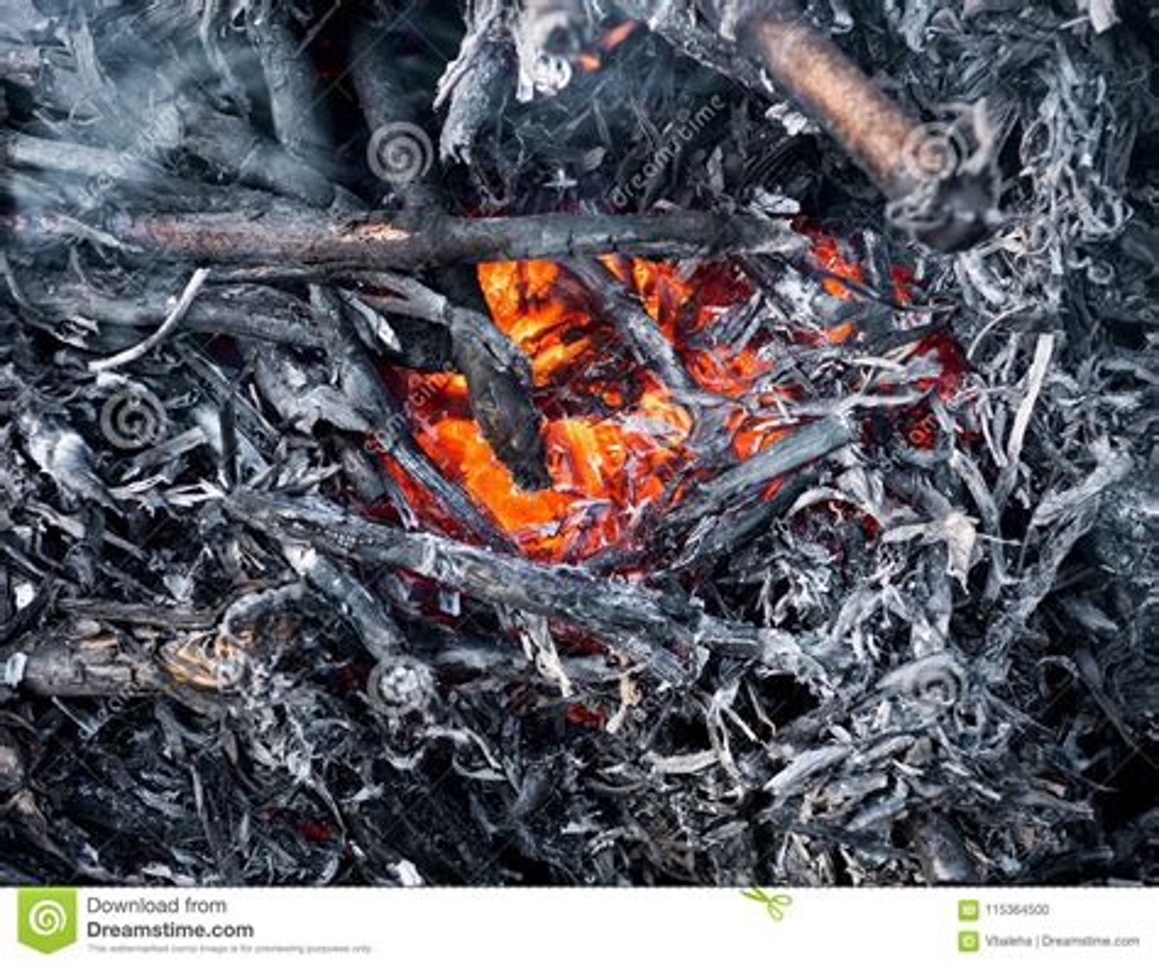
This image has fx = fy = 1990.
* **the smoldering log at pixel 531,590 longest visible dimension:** 35.0 centimetres
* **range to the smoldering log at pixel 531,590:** 112.2 centimetres
